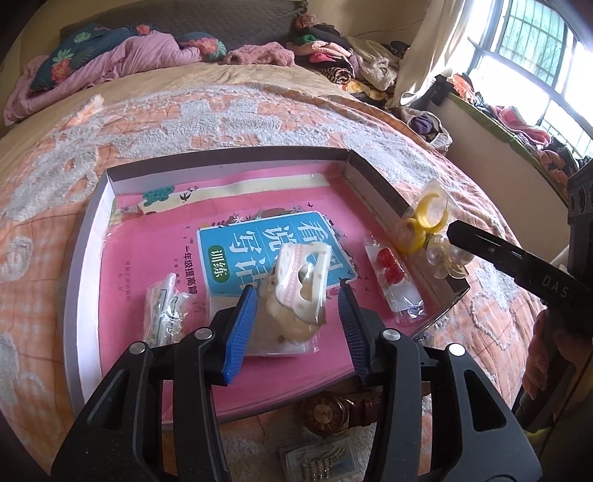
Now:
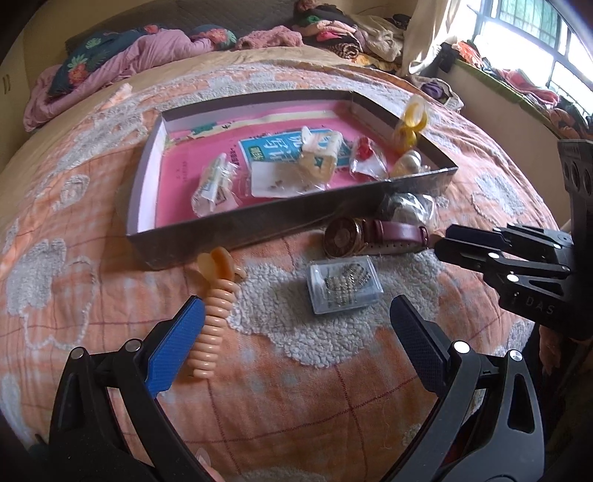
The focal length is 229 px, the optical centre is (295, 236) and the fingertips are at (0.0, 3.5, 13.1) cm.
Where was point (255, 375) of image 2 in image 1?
out of view
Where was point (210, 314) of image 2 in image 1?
out of view
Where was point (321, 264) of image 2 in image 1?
[296, 449]
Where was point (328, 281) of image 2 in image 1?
[303, 467]
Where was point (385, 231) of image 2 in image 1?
[375, 412]
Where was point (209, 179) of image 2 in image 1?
[153, 338]
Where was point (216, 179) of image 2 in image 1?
[160, 340]
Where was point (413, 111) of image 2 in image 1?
[429, 202]
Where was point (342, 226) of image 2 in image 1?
[324, 403]
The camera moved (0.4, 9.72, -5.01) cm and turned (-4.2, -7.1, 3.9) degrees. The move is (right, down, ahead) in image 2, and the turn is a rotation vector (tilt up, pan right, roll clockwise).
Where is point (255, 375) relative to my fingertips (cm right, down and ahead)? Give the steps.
In image 1: out of view, so can't triangulate
Estimated depth ~ 11.3 cm
Right of the camera ~ -2.3 cm
Down from the camera ~ 8.0 cm
From the fingertips = (right, down, depth) - fingertips = (-2.3, 8.0, 11.3) - (0.0, 3.5, 13.1) = (-2.3, 4.5, -1.8) cm
Between the fingers? no
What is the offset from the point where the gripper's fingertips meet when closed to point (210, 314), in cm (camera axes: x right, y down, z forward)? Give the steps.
In image 1: out of view, so can't triangulate
Estimated depth ~ 12.2 cm
Right of the camera ~ -5.0 cm
Down from the camera ~ 4.6 cm
From the fingertips = (right, down, depth) - fingertips = (-5.0, 4.6, 12.2) - (0.0, 3.5, 13.1) = (-5.0, 1.1, -0.9) cm
Between the fingers? maybe
